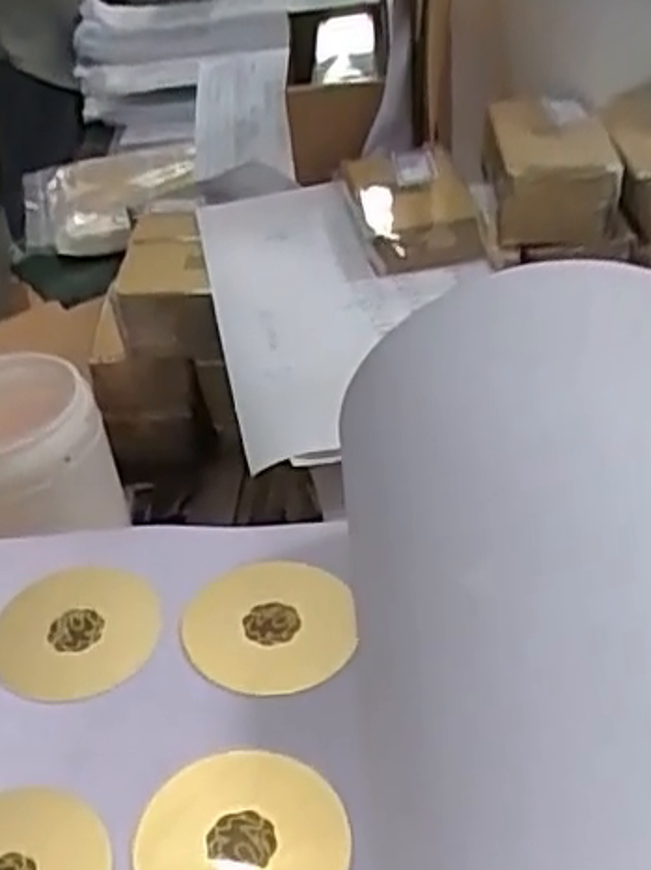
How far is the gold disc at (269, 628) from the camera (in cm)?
36.6
